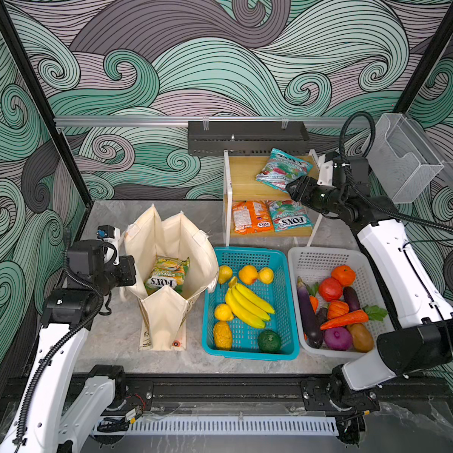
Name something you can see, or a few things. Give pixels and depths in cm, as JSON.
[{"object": "yellow banana bunch", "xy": [248, 308], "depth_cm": 87.8}, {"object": "yellow green Fox's candy bag", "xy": [166, 271], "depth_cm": 88.2}, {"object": "cream canvas grocery bag", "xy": [163, 315], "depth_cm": 76.5}, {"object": "white wooden two-tier shelf", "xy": [240, 184], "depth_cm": 79.8}, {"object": "yellow lemon", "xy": [266, 274], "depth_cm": 93.8}, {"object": "teal plastic basket", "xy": [250, 314], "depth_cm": 86.8}]
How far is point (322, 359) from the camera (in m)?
0.815
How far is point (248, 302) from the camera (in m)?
0.897
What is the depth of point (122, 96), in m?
0.927
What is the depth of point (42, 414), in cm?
38.7
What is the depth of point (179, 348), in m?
0.834
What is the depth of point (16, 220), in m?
0.816
